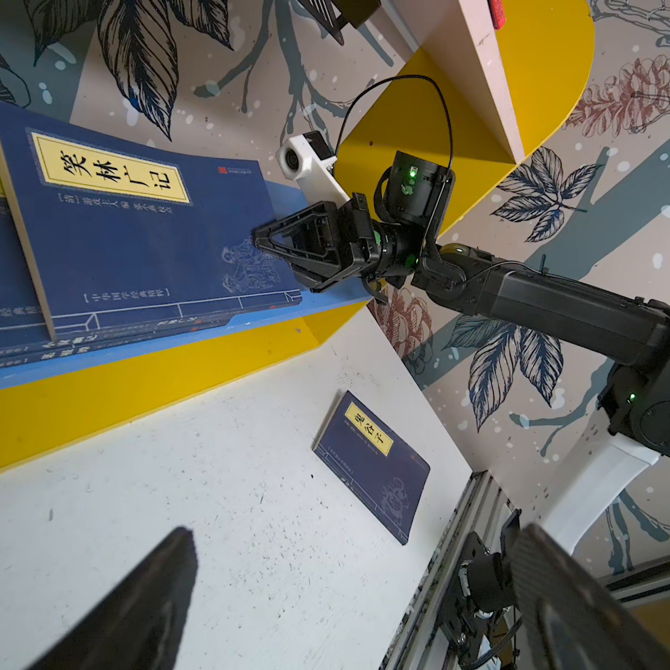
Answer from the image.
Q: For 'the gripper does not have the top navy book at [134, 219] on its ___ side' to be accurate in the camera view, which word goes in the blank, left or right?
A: Right
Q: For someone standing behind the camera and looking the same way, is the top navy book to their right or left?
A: Left
